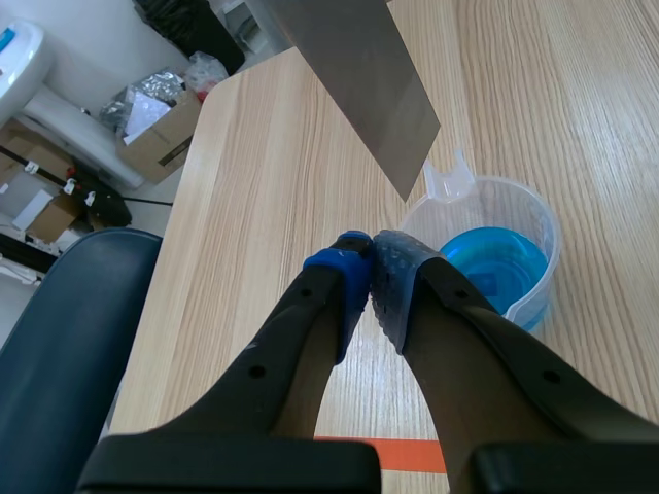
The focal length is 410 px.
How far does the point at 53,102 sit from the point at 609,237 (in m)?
2.301

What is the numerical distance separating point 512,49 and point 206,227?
1.294 ft

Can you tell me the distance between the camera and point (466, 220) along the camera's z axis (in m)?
0.286

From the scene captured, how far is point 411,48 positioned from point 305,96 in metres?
0.147

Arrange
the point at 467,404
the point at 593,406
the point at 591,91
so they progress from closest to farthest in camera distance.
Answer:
the point at 593,406 → the point at 467,404 → the point at 591,91

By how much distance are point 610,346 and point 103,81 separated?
8.222 ft

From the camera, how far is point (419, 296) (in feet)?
0.343

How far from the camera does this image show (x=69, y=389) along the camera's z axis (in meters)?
0.479

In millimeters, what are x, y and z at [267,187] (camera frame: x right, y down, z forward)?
(-79, -80, 487)

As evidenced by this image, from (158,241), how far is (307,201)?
0.231m

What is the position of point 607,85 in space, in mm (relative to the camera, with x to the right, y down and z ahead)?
(228, -141, 334)

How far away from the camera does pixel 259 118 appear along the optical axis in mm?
564

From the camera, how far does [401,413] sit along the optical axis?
0.296 meters

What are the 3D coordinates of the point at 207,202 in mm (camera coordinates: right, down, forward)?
(-165, -69, 533)

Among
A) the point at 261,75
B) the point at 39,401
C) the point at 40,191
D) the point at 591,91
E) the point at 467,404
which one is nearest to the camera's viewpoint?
the point at 467,404

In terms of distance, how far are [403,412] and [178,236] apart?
372mm

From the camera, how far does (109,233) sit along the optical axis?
20.42 inches

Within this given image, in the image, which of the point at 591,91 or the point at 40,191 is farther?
the point at 40,191

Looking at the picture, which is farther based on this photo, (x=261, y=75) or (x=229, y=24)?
(x=229, y=24)

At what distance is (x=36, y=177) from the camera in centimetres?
195.4

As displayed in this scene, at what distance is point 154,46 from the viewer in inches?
85.17

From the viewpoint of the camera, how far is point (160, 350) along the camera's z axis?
44.7 centimetres

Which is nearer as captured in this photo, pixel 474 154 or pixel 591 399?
pixel 591 399
